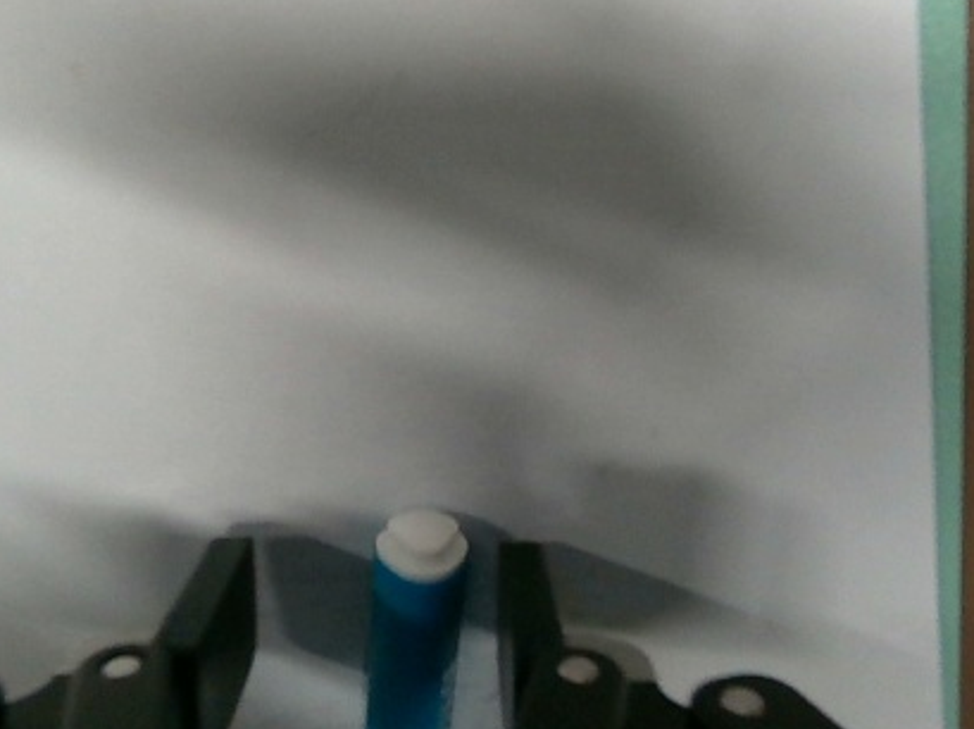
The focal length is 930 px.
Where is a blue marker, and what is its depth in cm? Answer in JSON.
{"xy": [408, 673], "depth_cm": 15.4}
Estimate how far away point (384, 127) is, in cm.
14.1
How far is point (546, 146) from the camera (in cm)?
14.0
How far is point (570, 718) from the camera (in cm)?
10.6
